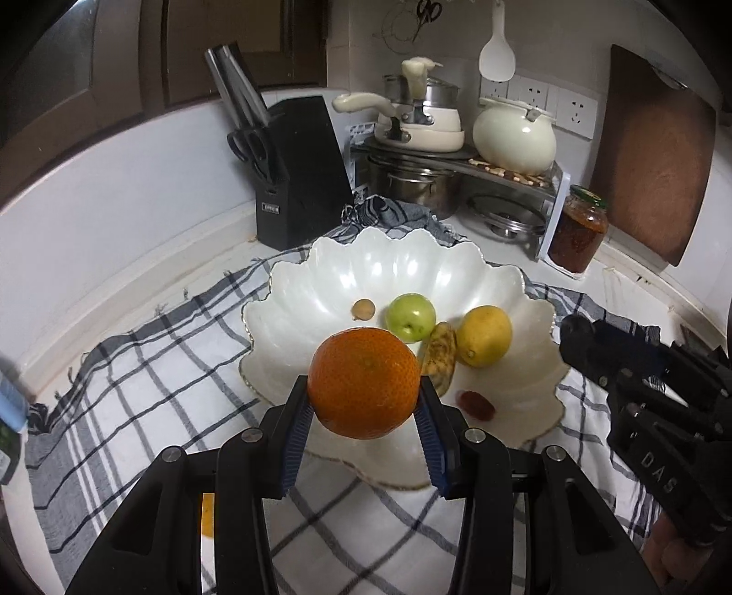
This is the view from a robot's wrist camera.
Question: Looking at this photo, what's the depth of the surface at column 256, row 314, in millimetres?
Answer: I'd say 230 millimetres.

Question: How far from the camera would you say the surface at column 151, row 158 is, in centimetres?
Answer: About 26.1 centimetres from the camera.

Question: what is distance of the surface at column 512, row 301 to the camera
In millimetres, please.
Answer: 274 millimetres.

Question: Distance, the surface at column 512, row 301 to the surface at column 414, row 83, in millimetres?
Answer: Approximately 337 millimetres.

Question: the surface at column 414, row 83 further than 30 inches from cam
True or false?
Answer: false

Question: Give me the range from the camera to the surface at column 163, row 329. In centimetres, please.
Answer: 29.0 centimetres, roughly.

